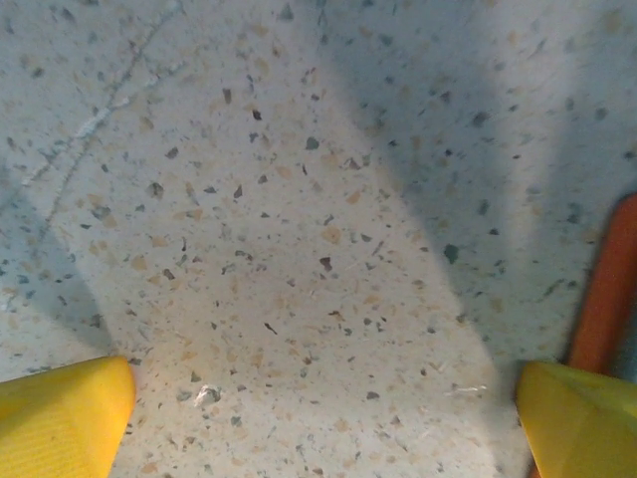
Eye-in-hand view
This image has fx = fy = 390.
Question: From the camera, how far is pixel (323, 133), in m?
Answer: 0.081

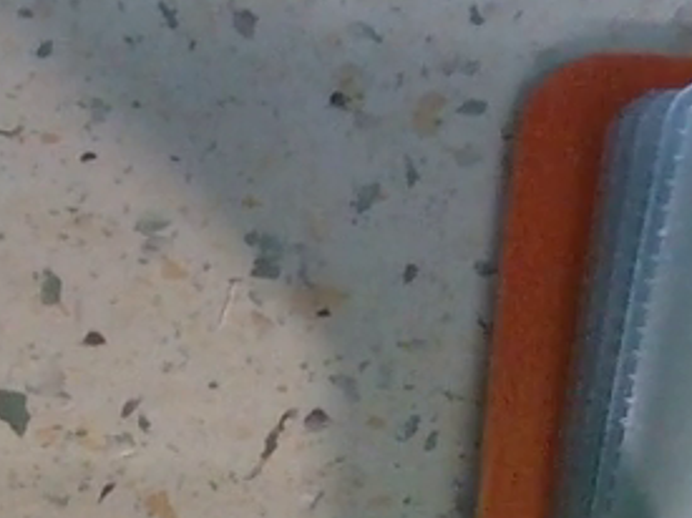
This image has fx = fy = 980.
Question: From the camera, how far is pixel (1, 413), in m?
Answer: 0.086

